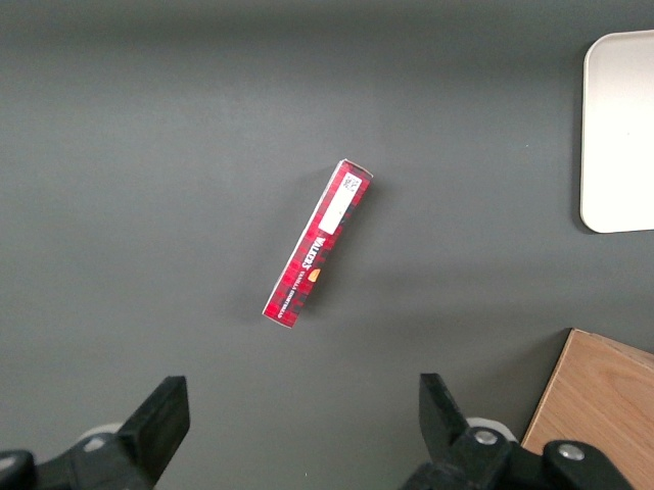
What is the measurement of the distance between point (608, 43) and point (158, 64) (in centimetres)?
58.7

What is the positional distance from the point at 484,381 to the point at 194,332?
1.432 feet

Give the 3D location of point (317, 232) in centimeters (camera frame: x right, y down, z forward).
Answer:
(-1.5, -2.2, 47.3)

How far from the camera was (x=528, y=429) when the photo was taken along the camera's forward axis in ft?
2.010

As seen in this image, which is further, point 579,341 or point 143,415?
point 579,341

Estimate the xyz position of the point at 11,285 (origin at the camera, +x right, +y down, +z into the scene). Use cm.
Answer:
(-44.7, 4.9, 55.3)

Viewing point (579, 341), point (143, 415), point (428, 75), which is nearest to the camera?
point (143, 415)

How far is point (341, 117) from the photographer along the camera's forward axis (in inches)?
20.69

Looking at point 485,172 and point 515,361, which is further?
point 515,361

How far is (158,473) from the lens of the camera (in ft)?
0.384

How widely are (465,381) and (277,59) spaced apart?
20.82 inches

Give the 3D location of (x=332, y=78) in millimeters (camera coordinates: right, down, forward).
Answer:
(4, -226, 518)

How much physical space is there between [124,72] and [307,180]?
10.80 inches

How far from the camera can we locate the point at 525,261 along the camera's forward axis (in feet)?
1.848

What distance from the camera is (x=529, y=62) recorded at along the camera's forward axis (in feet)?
1.699

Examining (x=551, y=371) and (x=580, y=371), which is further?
(x=551, y=371)

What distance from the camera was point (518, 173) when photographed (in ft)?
1.778

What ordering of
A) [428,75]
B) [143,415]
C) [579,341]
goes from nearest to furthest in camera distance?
[143,415] → [428,75] → [579,341]

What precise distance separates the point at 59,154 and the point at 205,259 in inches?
9.33

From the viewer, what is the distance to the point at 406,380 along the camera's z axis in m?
0.599

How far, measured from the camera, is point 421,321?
0.576 meters

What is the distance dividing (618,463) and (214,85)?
0.688 metres

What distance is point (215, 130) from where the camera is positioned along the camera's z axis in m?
0.526
